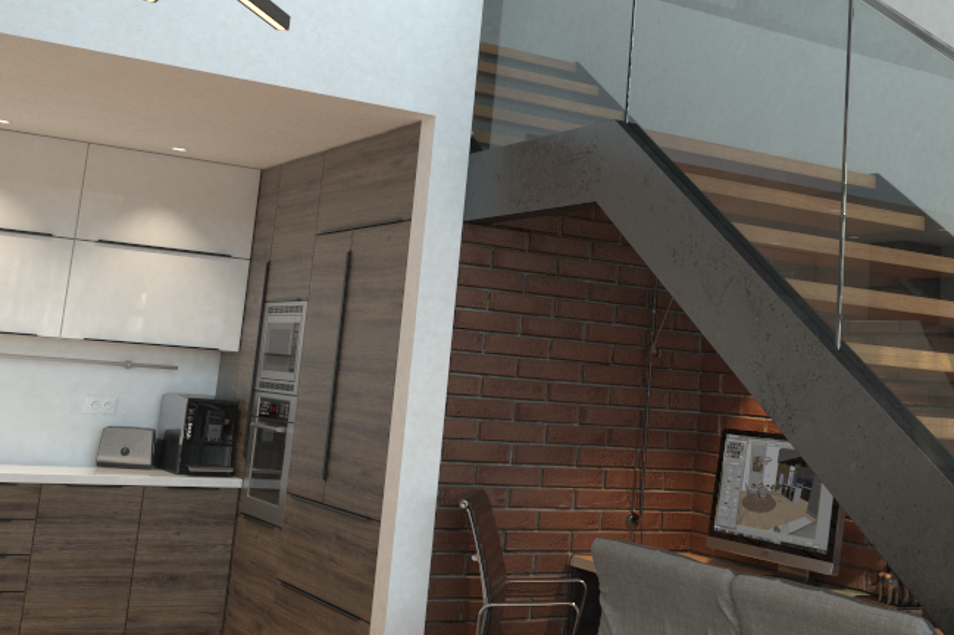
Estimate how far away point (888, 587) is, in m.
4.291
